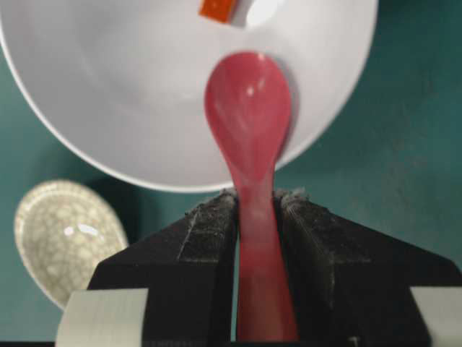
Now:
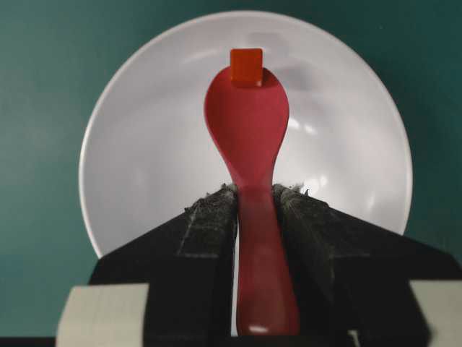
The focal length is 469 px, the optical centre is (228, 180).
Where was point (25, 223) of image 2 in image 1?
out of view
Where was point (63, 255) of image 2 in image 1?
[12, 116]
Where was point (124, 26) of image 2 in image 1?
out of view
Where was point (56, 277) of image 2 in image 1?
[9, 140]
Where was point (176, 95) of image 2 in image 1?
out of view
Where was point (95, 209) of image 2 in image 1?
[19, 48]
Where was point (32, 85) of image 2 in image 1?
out of view
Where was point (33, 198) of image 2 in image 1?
out of view
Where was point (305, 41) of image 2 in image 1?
out of view
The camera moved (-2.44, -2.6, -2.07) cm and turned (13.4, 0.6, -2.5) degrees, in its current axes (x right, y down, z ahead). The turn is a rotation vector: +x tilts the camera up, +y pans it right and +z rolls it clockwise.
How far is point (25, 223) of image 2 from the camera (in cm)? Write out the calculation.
In image 1: out of view, so can't triangulate
Depth ≈ 29.6 cm
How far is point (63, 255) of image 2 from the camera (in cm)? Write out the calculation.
In image 1: (12, 116)
Lens distortion: small
With the camera's turn undone = (12, 116) rotated by (-13.4, -0.6, 2.5) degrees = (8, 217)
Parallax in x = 8 - 63 = -55 px
Pixels from centre = 8 - 228 = -220 px
Depth = (focal length * move right - pixels from centre * move ahead) / parallax = (469 * (-2.44) - (-220) * (-2.07)) / (-55) = (-1144.36 - 455.4) / (-55) = -1599.76 / (-55) = 29.1 cm
